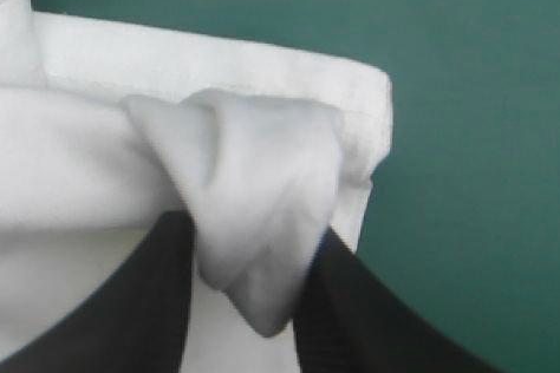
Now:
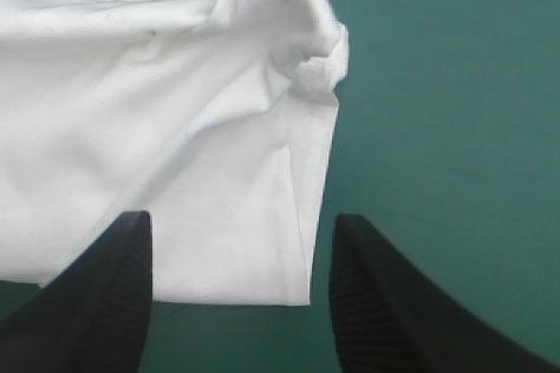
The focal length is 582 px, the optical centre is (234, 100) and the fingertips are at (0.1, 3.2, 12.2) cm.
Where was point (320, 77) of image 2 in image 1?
[352, 160]
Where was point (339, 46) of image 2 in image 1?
[380, 109]
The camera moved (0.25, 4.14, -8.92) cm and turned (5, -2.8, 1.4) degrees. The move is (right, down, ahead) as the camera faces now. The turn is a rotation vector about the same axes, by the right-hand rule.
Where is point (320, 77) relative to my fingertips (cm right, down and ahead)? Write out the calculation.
In image 1: (352, 160)
Lens distortion: small
Without the rotation = (352, 160) rotated by (-5, 2.8, -1.4) degrees = (386, 210)
Parallax in y = 210 − 77 = 133 px
Pixels from centre = 210 − 100 = 110 px
Depth = (focal length × move down − pixels from centre × move ahead) ÷ parallax = (582 × 4.14 − 110 × (-8.92)) ÷ 133 = (2409.48 − (-981.2)) ÷ 133 = 3390.68 ÷ 133 = 25.5 cm
Right of the camera = (x − centre x) × depth ÷ focal length = (320 − 234) × 25.5 ÷ 582 = 3.8 cm
Down from the camera = (y − centre y) × depth ÷ focal length = (77 − 100) × 25.5 ÷ 582 = -1.0 cm
Offset = (right, down, depth) − fingertips = (3.8, -1.0, 25.5) − (0.1, 3.2, 12.2) = (3.7, -4.2, 13.3) cm
Would closing now pinch that exact spot? no
